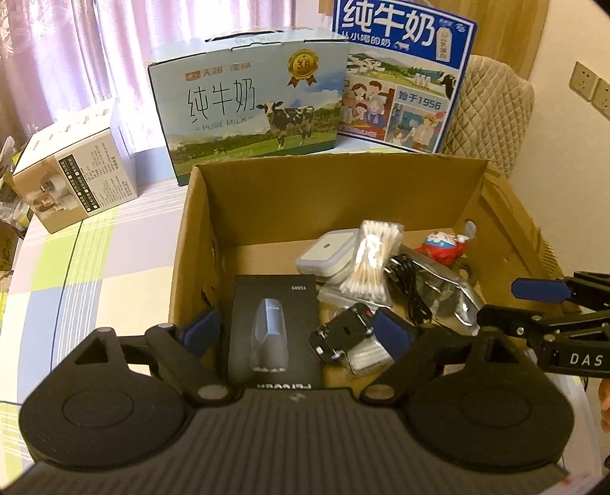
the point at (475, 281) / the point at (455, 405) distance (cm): 33.0
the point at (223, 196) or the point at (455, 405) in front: point at (455, 405)
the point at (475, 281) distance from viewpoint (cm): 31.5
